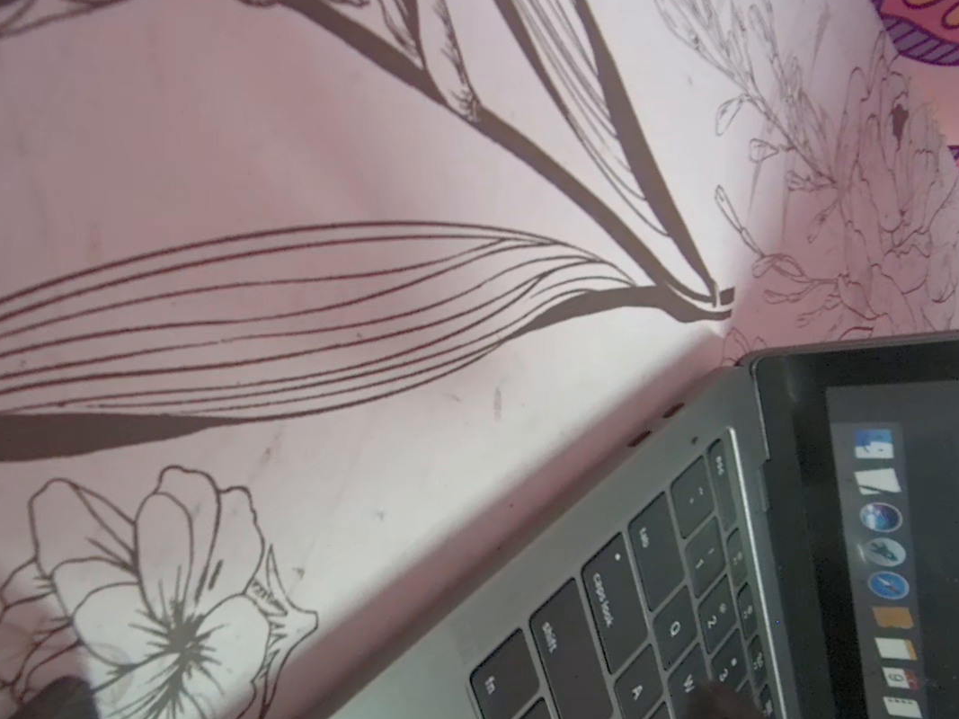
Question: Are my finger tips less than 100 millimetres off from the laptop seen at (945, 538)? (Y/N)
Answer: N.

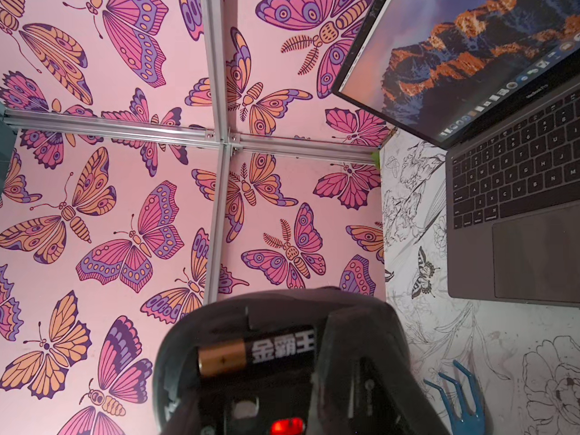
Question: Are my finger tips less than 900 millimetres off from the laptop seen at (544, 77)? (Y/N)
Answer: Y.

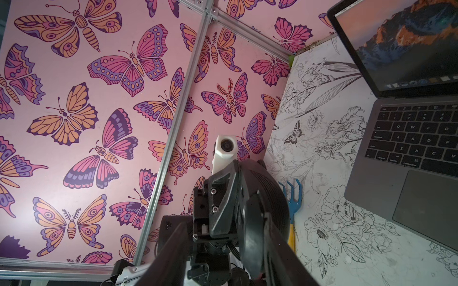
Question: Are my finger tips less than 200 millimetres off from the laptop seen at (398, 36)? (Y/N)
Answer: N.

